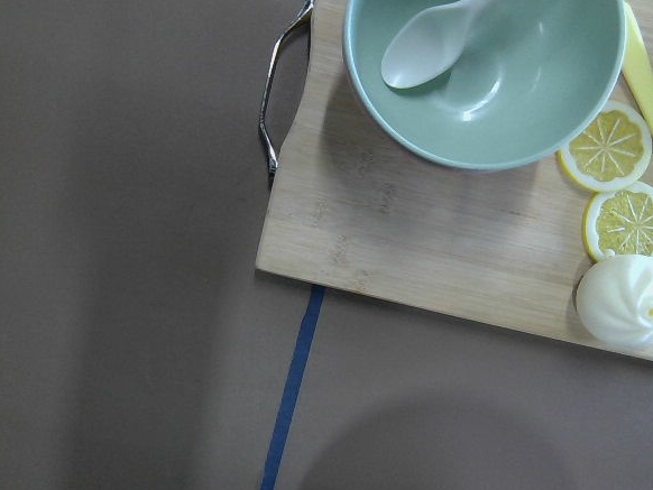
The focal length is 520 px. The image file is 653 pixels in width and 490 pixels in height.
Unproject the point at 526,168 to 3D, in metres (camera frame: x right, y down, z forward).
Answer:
(0.128, -0.049, 0.332)

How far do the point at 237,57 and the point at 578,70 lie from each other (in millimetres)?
200

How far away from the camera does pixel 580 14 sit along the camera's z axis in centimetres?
27.2

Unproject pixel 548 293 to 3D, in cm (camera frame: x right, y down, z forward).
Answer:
(14.4, 3.1, 33.7)

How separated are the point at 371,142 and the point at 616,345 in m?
0.206

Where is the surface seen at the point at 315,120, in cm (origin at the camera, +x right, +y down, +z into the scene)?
(-0.7, -7.8, 32.3)

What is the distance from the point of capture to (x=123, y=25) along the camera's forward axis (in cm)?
32.5

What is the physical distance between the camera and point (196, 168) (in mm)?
332

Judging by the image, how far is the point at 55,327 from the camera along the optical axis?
33.6 cm

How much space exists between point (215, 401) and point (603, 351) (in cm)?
25.9

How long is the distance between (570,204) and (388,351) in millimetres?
151

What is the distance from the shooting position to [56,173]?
1.082 feet

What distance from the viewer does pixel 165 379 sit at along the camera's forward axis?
340 millimetres

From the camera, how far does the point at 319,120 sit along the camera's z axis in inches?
12.74

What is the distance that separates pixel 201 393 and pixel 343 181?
0.166m

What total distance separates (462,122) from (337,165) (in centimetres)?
8.0

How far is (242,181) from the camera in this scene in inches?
13.12

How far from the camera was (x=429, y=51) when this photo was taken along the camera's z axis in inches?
11.44
